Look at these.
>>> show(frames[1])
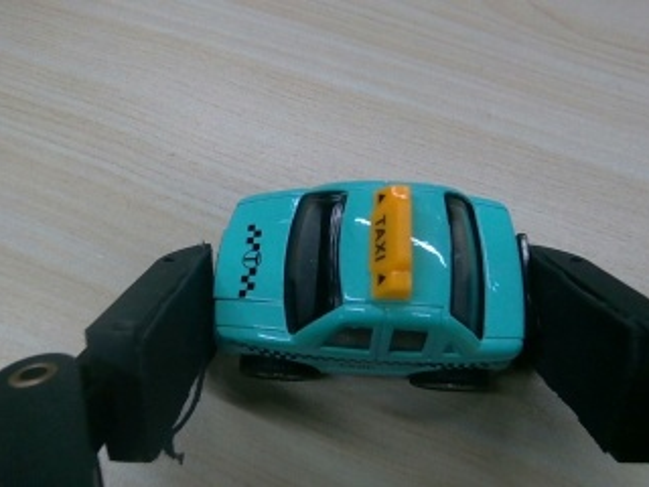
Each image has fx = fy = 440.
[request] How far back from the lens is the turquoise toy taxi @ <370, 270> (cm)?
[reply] Around 7.1 cm
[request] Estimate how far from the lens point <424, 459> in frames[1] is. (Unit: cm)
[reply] Around 9.5 cm
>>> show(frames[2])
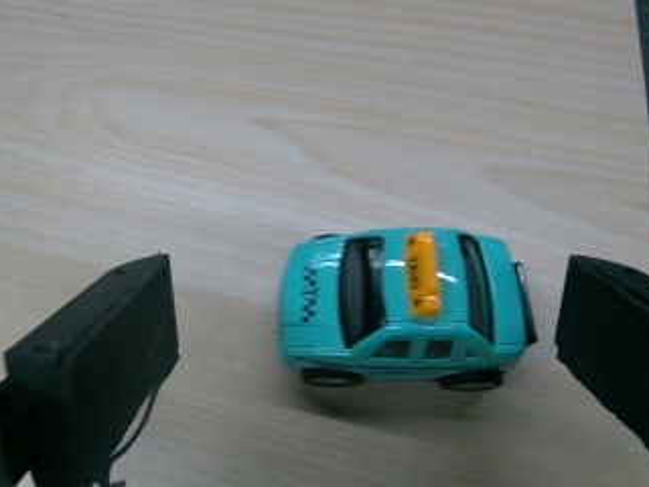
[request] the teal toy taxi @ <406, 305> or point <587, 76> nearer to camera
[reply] The teal toy taxi @ <406, 305>
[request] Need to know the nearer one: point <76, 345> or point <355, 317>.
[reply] Point <76, 345>
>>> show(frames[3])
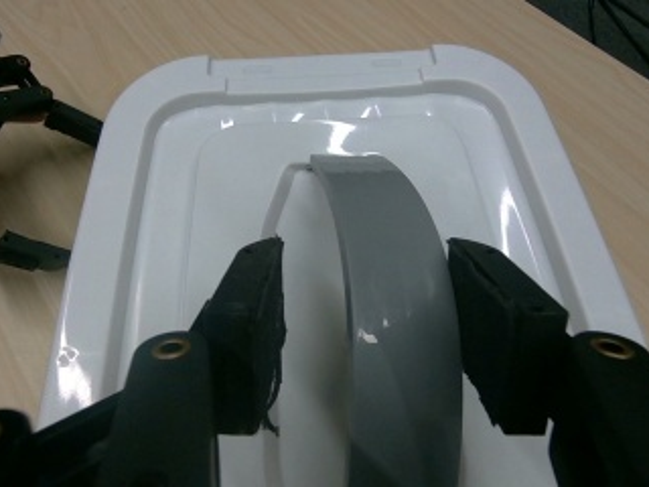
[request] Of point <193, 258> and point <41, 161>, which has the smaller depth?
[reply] Point <193, 258>
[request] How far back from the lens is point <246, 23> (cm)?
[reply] Around 38.5 cm
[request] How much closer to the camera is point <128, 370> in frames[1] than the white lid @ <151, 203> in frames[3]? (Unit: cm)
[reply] 9.7 cm
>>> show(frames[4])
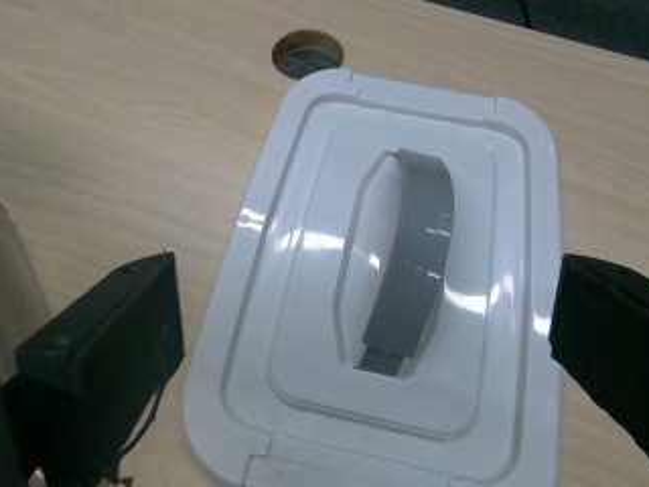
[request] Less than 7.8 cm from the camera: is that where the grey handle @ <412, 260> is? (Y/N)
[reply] N
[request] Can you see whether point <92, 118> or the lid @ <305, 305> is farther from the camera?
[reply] Point <92, 118>
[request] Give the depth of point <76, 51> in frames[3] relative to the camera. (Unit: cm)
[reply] Around 37.0 cm
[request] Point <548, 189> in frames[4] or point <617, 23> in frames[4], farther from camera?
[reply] Point <617, 23> in frames[4]
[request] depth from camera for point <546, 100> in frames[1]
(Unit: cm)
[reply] Around 13.2 cm
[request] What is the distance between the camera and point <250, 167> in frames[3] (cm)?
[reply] Around 16.2 cm
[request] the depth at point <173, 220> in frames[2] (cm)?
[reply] Around 14.9 cm
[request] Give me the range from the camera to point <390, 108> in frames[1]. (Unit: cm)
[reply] Around 13.1 cm
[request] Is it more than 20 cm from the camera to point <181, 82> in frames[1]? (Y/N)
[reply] N
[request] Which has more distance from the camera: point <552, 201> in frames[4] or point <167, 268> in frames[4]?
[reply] Point <552, 201> in frames[4]
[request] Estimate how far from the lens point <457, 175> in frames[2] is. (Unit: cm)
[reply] Around 15.4 cm
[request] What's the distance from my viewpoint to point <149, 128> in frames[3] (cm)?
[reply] Around 16.4 cm
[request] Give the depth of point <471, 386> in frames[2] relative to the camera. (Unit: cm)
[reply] Around 11.6 cm
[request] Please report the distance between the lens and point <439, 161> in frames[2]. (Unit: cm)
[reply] Around 15.7 cm
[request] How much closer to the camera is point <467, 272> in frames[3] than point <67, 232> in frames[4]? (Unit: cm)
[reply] 15.9 cm
